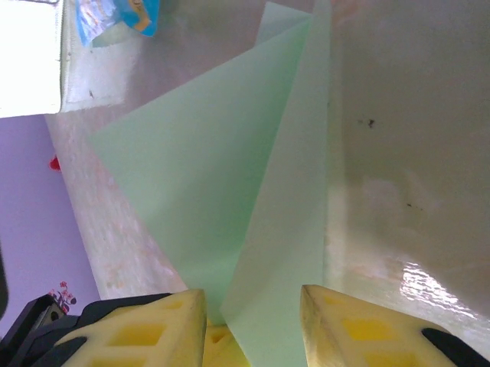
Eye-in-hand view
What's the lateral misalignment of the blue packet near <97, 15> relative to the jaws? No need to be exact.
From here, 0.10 m to the left.
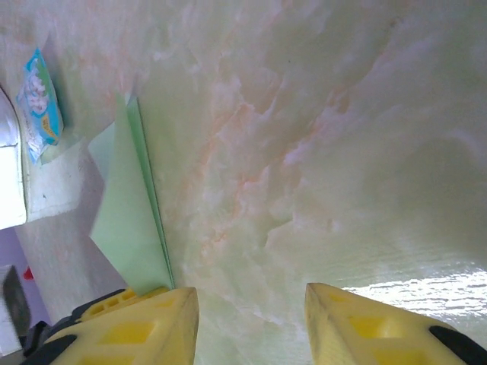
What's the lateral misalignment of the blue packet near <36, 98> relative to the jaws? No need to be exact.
From here, 0.21 m to the left.
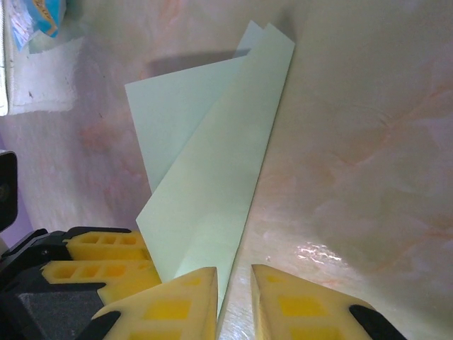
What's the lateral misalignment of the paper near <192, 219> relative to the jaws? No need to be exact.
From here, 0.02 m to the left.
